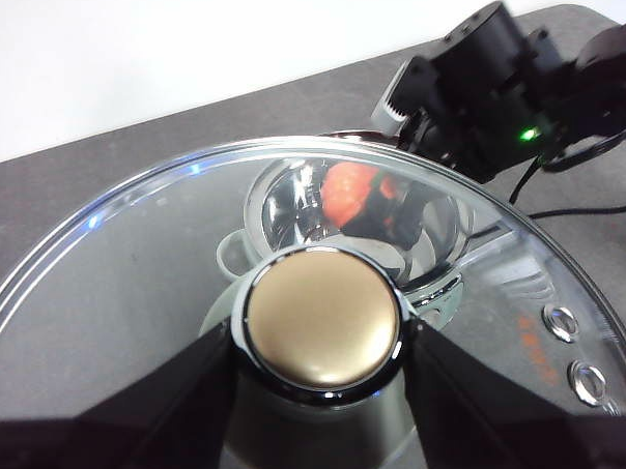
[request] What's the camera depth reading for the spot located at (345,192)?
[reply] Close to 21.1 centimetres.
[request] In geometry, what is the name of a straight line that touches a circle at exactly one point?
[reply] A tangent
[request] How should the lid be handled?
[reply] It should be gripped firmly by its central knob and kept level while being moved.
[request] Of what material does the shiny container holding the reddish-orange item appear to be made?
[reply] It appears to be made of polished metal.
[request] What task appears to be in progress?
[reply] Moving a lid over a pot
